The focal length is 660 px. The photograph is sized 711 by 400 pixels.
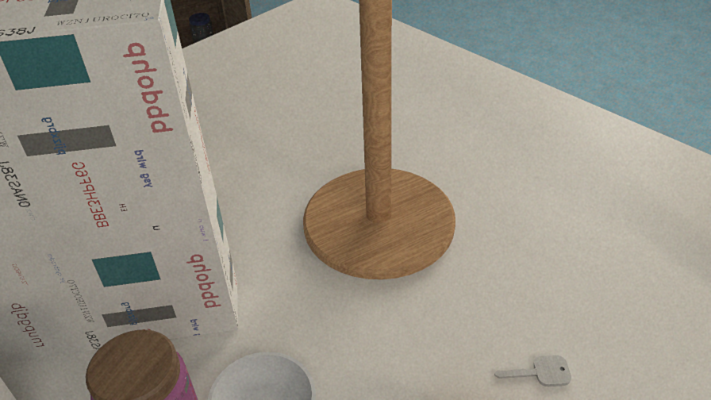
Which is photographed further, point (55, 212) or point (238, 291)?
point (238, 291)

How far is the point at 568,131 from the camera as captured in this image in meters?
0.774

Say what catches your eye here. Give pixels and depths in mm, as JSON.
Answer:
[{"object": "key", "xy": [543, 371], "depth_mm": 532}]

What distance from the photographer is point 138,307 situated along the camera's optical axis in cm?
54.0

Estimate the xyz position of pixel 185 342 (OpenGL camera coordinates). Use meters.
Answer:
(-0.147, -0.123, -0.570)

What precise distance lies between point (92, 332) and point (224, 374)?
0.123 meters

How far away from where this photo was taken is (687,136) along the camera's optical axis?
7.460 feet

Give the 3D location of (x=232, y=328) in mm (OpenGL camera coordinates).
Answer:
(-107, -113, -576)

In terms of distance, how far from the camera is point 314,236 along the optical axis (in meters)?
0.641

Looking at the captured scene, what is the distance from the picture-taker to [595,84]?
8.322 ft

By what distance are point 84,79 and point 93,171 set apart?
2.82 inches

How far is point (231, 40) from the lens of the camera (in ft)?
3.170

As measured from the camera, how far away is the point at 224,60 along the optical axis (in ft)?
3.033

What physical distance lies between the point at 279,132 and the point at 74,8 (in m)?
0.407

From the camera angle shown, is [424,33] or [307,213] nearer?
[307,213]

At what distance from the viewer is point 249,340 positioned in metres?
0.570

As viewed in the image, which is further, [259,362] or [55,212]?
[259,362]

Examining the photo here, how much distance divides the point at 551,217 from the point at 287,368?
31.2 centimetres
